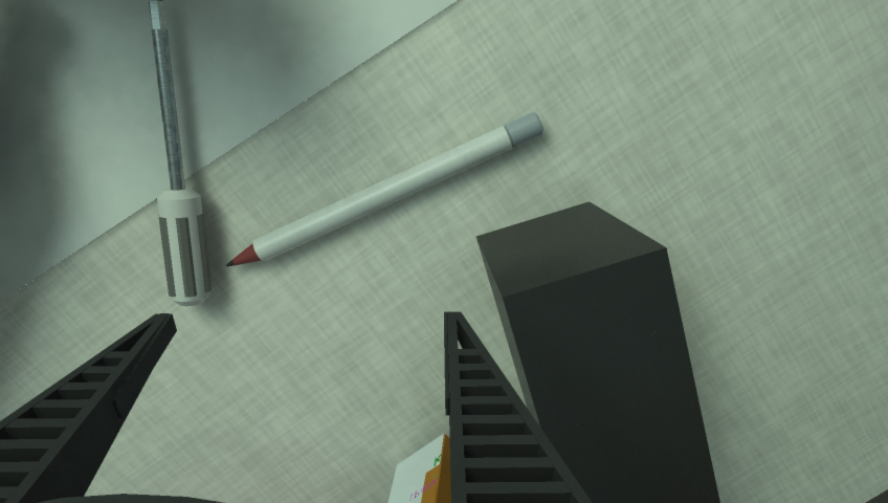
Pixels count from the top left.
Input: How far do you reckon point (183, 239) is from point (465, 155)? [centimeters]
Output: 11.4 centimeters.
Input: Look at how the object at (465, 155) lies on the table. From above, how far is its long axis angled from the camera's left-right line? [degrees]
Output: 24 degrees.
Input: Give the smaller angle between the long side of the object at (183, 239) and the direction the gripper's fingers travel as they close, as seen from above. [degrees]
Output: 90 degrees.
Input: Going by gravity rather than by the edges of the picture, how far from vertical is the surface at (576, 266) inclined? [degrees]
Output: 0 degrees.
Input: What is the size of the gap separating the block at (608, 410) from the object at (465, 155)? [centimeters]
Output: 2.8 centimeters.
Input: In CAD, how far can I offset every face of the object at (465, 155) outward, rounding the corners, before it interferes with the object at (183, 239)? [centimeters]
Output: 0.7 centimeters.
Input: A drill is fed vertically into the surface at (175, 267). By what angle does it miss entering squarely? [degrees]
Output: 6 degrees.
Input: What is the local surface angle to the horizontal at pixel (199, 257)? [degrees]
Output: 51 degrees.
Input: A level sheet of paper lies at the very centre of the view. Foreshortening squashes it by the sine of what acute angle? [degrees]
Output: 75 degrees.
